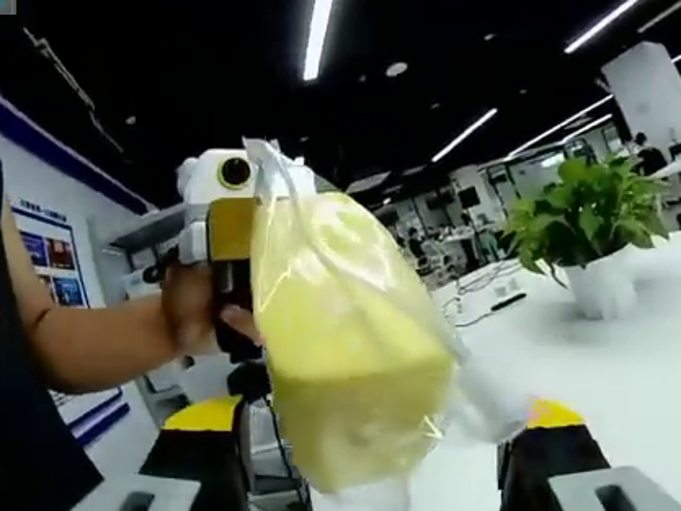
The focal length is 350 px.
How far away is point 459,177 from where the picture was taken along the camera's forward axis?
217.49 inches

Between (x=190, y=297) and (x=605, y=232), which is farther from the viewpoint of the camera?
(x=605, y=232)

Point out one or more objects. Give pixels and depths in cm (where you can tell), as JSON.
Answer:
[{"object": "clear plastic bag", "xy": [338, 338]}, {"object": "potted plant", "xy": [582, 216], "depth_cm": 48.0}]

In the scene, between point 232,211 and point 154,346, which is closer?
point 232,211

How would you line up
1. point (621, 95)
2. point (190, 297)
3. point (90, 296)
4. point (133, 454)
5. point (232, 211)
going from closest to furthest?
point (232, 211)
point (190, 297)
point (133, 454)
point (90, 296)
point (621, 95)

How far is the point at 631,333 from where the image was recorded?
418 millimetres

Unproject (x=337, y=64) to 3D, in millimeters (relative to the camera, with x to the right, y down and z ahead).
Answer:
(-66, -1819, 2929)

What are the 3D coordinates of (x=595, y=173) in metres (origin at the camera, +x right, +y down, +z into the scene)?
(0.451, -0.147, 0.479)

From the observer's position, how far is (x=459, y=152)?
5401 mm

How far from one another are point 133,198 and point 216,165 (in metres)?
3.691

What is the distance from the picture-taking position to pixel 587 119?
4.185 m

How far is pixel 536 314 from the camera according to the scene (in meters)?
0.756

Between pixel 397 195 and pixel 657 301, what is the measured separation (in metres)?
5.568

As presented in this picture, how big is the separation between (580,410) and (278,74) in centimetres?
326.1

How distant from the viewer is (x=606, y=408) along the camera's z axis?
0.305 metres

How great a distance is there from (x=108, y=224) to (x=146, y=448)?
1.844 metres

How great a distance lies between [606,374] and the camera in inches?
14.56

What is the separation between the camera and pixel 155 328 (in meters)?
0.289
